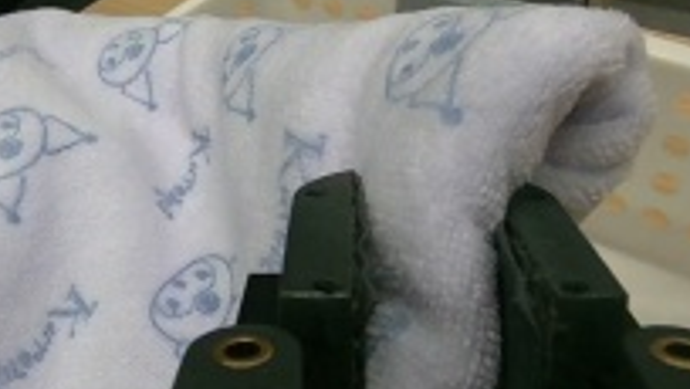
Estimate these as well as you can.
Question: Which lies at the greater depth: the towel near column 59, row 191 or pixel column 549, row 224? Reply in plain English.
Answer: the towel near column 59, row 191

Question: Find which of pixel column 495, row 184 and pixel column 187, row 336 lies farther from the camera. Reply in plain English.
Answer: Pixel column 187, row 336 is the more distant one.

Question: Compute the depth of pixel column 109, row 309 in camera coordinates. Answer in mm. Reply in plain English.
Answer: It's roughly 134 mm from the lens.

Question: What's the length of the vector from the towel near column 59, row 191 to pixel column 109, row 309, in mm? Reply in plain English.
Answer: approx 36 mm

